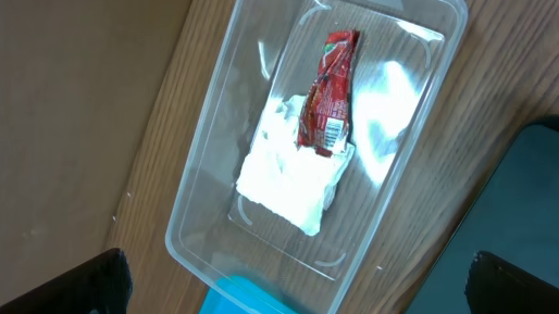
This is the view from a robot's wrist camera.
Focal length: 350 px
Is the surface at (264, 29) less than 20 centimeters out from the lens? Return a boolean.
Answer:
False
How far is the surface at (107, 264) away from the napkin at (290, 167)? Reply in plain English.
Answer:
About 30.2 centimeters apart.
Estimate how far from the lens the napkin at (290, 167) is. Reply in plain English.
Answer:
Roughly 38.6 centimeters from the viewpoint.
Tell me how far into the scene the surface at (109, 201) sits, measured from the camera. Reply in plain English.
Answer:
Looks like 52.7 centimeters.
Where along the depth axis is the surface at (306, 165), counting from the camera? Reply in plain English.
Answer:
It's about 37.5 centimeters away.
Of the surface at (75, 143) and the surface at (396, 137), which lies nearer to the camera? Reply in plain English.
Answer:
The surface at (396, 137) is closer to the camera.
